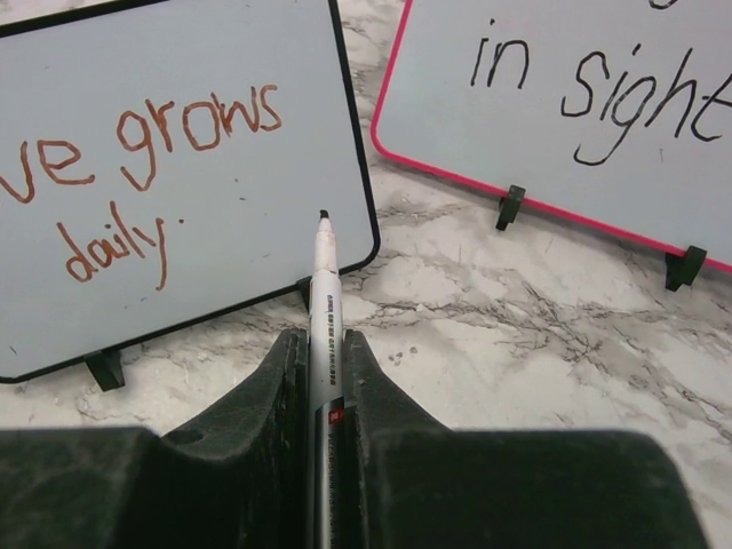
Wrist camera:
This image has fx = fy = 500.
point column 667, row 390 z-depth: 15.4 inches
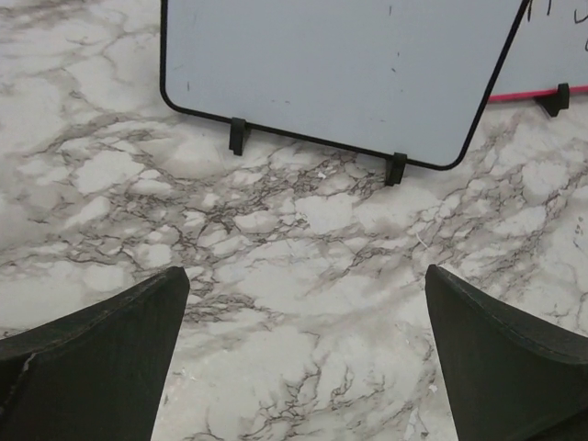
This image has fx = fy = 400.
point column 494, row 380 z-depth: 3.4 inches
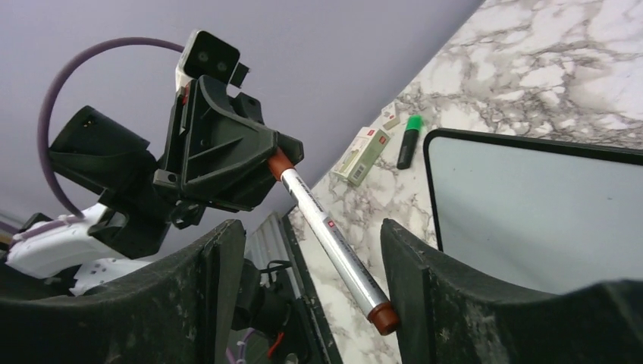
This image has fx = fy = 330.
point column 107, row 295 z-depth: 2.5 inches
